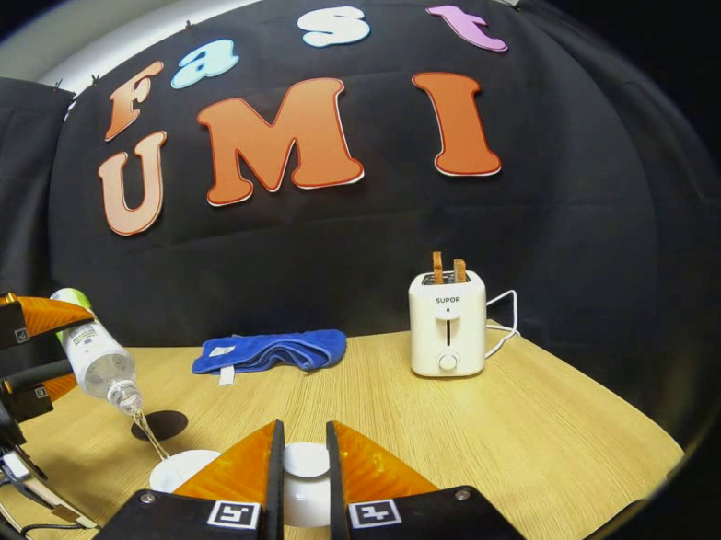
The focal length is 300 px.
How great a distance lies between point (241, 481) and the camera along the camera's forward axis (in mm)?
75

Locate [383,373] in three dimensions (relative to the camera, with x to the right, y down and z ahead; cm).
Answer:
(4.8, 21.0, 50.0)

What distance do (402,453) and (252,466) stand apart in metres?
0.250

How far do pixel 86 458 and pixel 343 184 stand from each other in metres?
0.762

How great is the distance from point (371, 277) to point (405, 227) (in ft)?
0.490

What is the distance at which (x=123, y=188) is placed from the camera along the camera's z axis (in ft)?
2.136

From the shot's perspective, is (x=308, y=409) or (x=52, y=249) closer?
(x=308, y=409)

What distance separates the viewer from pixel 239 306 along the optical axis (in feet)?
2.282

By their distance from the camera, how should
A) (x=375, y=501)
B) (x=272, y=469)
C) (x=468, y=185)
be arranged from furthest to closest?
(x=468, y=185) → (x=272, y=469) → (x=375, y=501)

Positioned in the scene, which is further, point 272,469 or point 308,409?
point 308,409

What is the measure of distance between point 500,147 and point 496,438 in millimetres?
632

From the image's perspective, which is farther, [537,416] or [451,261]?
[451,261]

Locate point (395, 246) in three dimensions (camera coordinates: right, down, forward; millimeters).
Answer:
(80, -61, 655)

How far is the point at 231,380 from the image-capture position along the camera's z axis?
501mm

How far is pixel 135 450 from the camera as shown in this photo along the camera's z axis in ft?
0.776

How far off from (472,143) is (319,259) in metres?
0.476

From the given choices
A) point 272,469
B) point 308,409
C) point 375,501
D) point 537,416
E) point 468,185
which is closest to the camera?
point 375,501

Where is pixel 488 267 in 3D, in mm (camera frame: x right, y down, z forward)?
(298, -13, 636)

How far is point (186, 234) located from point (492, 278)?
0.767 metres

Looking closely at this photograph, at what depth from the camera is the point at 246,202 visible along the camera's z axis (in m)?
0.653

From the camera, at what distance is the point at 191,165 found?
2.093 ft

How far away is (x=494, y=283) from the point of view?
0.641 meters

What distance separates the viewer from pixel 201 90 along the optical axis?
60.9 centimetres
